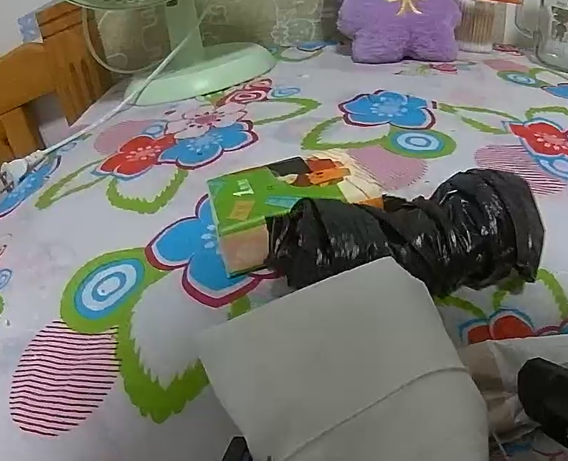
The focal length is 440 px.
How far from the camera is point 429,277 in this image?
14.9cm

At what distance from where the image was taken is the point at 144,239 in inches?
9.00

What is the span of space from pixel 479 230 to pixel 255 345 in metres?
0.09

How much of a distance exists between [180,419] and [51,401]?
6.1 centimetres

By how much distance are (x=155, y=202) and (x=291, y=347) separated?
174mm

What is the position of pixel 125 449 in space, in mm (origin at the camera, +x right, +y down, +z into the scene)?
(-57, 70, 130)

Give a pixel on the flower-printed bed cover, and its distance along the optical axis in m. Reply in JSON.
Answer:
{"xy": [70, 236], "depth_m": 0.246}

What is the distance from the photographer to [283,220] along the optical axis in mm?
158

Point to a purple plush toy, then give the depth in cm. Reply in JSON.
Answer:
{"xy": [393, 0], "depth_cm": 42.2}

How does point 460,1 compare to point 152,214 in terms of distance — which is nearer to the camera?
point 152,214

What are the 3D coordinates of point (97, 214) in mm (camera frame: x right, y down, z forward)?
(-117, -15, 262)

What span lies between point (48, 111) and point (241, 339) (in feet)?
2.06

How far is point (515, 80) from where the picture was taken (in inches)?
15.54

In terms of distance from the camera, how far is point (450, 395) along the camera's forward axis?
0.09 m

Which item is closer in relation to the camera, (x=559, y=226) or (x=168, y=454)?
(x=168, y=454)

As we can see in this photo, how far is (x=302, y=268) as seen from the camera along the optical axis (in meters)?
0.15

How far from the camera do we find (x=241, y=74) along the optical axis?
444mm

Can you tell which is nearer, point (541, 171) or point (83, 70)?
point (541, 171)

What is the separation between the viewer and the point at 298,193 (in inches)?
7.46
